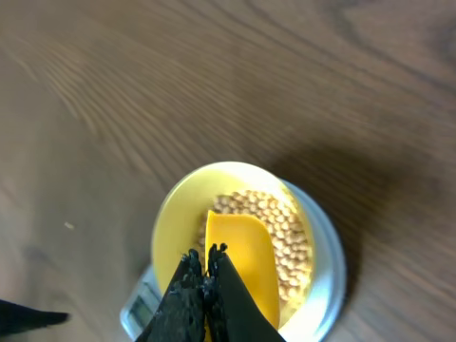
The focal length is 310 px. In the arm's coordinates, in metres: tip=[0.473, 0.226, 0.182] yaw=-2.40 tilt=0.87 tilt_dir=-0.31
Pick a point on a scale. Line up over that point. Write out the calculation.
Scale: pixel (309, 324)
Spot straight below the gripper: (301, 272)
Gap right in the picture ≈ -0.001 m
Gap up in the picture ≈ -0.035 m
Picture right, in the arm's axes = (cos(yaw), sin(yaw)) = (cos(-2.40), sin(-2.40)) = (-0.737, -0.675)
Picture up, in the arm's axes = (-sin(yaw), cos(yaw)) = (0.675, -0.737)
Move = gap right × picture right + gap up × picture up = -0.001 × (-0.737, -0.675) + (-0.035) × (0.675, -0.737) = (-0.023, 0.026) m
New position = tip + move = (0.473, 0.226) + (-0.023, 0.026) = (0.450, 0.252) m
Distance to move = √((-0.023)² + 0.026²) = 0.035 m
Already lined up (within 0.02 m)? 0.035 ≥ 0.02, so no
